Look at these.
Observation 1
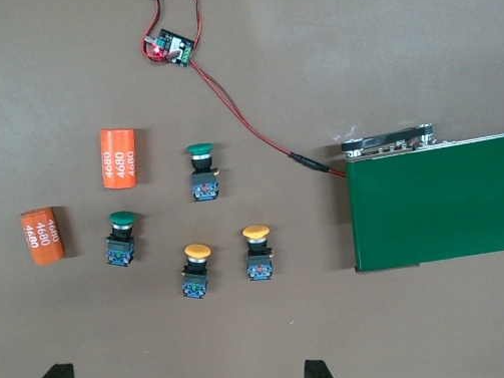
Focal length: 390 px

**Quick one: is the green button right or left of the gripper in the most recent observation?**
Left

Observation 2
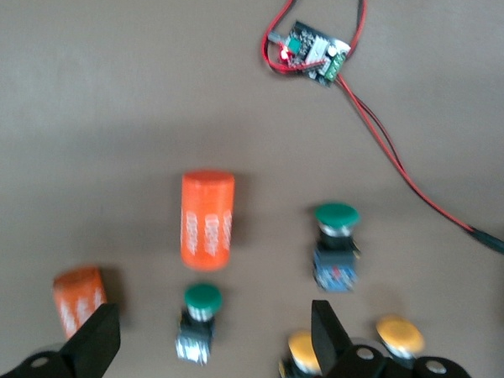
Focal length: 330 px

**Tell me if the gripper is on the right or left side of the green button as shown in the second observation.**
Left

